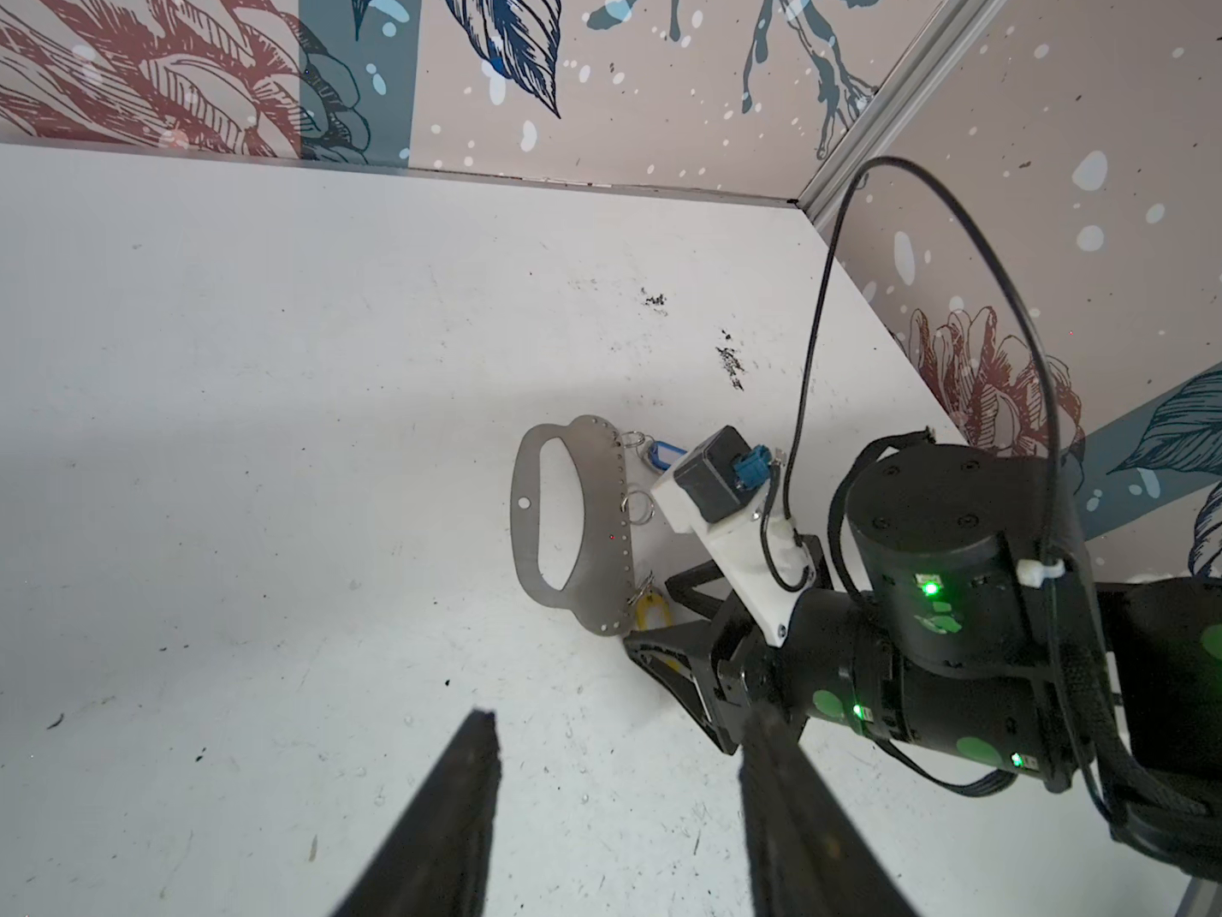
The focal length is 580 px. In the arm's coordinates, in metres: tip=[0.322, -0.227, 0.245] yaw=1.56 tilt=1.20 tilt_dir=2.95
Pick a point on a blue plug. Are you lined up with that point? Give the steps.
Blue plug: pixel (750, 467)
Where the gripper would land if lowered straight down: (397, 852)
Error right in the picture ≈ 0.107 m
Error up in the picture ≈ 0.126 m
Picture right, in the arm's axes = (cos(yaw), sin(yaw)) = (cos(1.56), sin(1.56)) = (0.011, 1.000)
Picture up, in the arm's axes = (-sin(yaw), cos(yaw)) = (-1.000, 0.011)
Move = error right * picture right + error up * picture up = 0.107 * (0.011, 1.000) + 0.126 * (-1.000, 0.011) = (-0.125, 0.108) m
Goal = tip + move = (0.322, -0.227) + (-0.125, 0.108) = (0.197, -0.119) m
Distance to move = sqrt((-0.125)^2 + 0.108^2) = 0.165 m
Lined up (within 0.02 m)? 0.165 >= 0.02, so no
